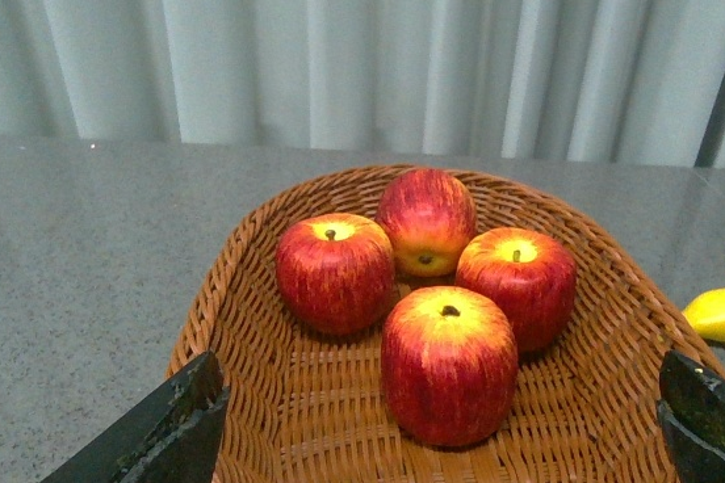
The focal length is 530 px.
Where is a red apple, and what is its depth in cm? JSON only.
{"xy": [520, 268], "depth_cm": 28.2}
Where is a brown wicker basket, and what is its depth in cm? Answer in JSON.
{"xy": [319, 474], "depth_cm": 23.8}
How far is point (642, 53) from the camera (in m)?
0.613
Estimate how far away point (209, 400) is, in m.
0.089
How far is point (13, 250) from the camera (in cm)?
42.4
